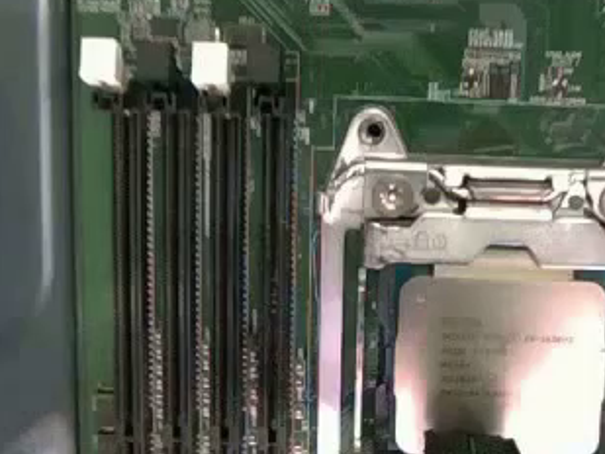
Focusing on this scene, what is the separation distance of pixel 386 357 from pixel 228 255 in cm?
3.9

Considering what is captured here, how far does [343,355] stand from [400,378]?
0.013 m

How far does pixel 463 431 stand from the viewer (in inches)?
6.07

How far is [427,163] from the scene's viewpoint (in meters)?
0.155

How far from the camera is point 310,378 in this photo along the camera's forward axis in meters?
0.167

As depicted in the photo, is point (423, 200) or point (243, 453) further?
point (243, 453)

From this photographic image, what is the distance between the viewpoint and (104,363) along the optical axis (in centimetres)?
17.6

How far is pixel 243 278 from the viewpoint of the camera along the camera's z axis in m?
0.167

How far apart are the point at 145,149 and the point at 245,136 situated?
21 mm

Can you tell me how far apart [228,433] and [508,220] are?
0.076 metres

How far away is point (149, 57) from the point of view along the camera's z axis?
0.160m

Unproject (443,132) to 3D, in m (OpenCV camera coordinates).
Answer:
(0.029, -0.019, 0.156)

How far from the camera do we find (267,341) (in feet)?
0.553

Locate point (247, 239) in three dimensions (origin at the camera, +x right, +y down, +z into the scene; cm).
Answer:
(-1.1, 0.2, 16.5)

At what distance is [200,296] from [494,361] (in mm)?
62

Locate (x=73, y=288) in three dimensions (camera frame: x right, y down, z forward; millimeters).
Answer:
(-47, 13, 174)

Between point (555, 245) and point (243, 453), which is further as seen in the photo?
point (243, 453)

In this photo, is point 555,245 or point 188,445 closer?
point 555,245

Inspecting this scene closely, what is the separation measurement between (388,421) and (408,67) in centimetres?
7.3

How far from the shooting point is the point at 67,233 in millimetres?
171

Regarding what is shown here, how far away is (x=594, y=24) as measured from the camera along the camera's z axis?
0.491 feet
